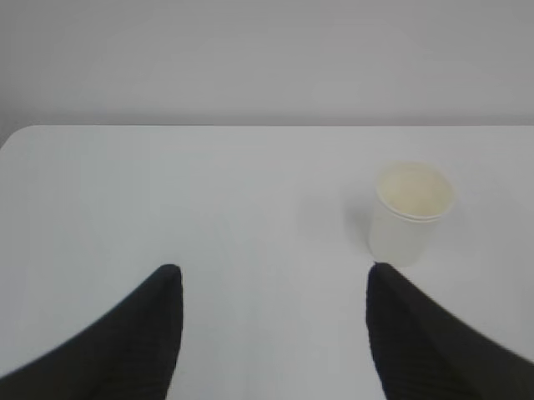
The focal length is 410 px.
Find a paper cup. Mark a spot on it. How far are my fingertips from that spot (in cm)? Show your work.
Where the fingertips would meet: pixel (274, 294), depth ≈ 12.0 cm
Paper cup: pixel (414, 196), depth ≈ 39.9 cm
Ahead = object depth - fingertip depth = 39.9 - 12.0 = 27.9 cm
Right of the fingertips ≈ 14.0 cm
Down from the fingertips ≈ -2.2 cm
Distance = √(ahead² + right² + down²) = √(27.9² + 14.0² + (-2.2)²) = 31.3 cm
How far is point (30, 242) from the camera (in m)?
0.423
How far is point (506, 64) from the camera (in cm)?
52.1
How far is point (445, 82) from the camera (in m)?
0.543
